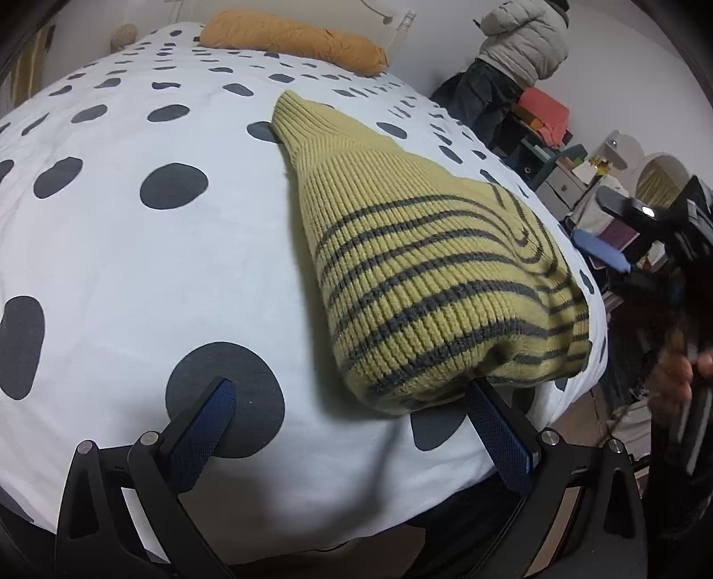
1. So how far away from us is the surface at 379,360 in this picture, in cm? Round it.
10 centimeters.
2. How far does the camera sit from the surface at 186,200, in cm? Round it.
17 centimeters.
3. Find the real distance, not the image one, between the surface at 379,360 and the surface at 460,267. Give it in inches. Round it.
2 inches.
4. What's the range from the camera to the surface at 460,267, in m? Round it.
0.11 meters.
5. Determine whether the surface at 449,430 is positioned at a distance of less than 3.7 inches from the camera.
No.
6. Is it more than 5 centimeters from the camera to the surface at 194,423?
Yes.
